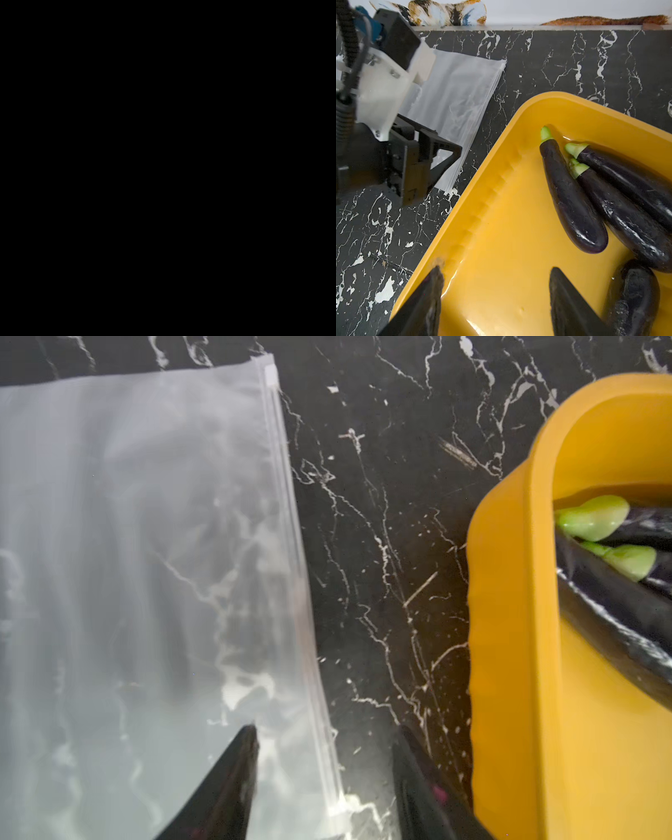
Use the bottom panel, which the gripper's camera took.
how much to nudge the hand left or right for the zip-top bag at <106, 553>
11.6cm to the left
Find the gripper-frame vertical offset from the pointing axis to the zip-top bag at <106, 553>.
3.3cm up
So how far away from us is the zip-top bag at <106, 553> in this picture?
Approx. 14.9cm
